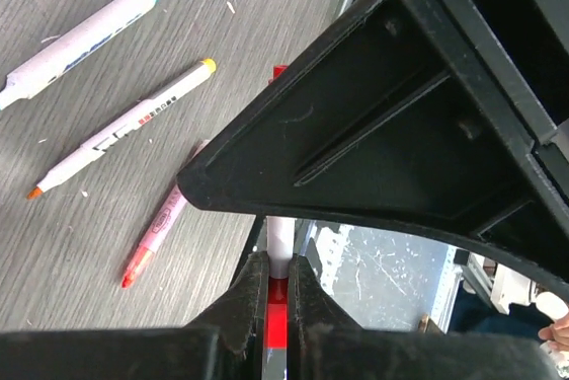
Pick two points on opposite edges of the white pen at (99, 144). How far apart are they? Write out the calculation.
True size: about 13.4 cm
Endpoints: (27, 197), (213, 61)
Size in pixels = sqrt((213 - 27)^2 + (197 - 61)^2) = 230 px
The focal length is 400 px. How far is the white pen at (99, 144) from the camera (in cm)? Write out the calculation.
Distance from the camera = focal length * true size / size in pixels = 400 * 13.4 / 230 = 23.3 cm
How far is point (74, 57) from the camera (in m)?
0.190
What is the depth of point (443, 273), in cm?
69.1
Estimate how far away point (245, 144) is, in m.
0.112
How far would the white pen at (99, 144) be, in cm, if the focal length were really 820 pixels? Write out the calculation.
Distance from the camera = focal length * true size / size in pixels = 820 * 13.4 / 230 = 47.8 cm
